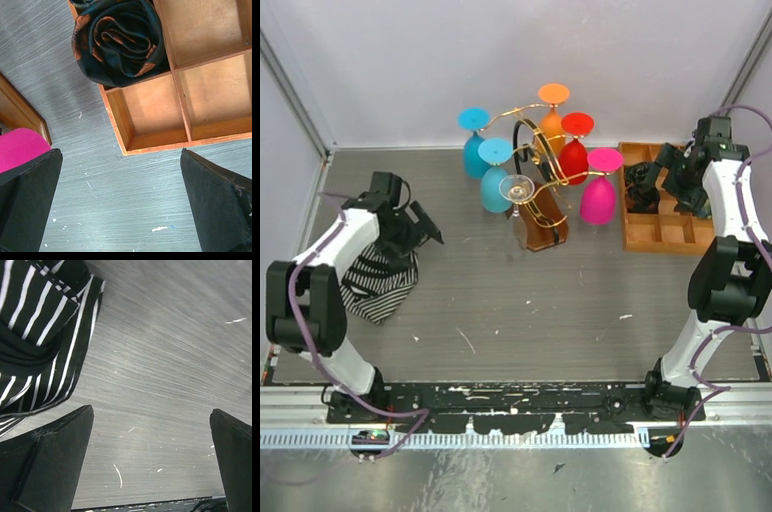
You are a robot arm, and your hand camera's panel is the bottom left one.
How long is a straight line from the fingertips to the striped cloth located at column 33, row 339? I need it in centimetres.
9.3

